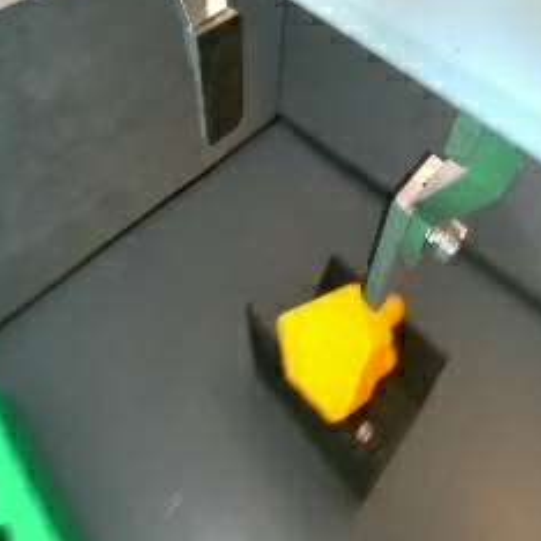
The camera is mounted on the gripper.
how far apart the surface at (475, 389) and the fixture at (371, 421)
About 96 mm.
camera to the surface at (243, 206) longer than camera to the surface at (197, 532)?
Yes.
Which is at a greater distance from the camera, the fixture at (371, 421) or the surface at (285, 8)?
The surface at (285, 8) is the more distant one.
does the surface at (428, 414) sit further than 500 mm away from the lens
No.
Please compare the surface at (52, 114) and the surface at (86, 465) and say which is nearer to the camera.
The nearer one is the surface at (86, 465).
Distance of the surface at (475, 389) from the lens?
308 mm from the camera.
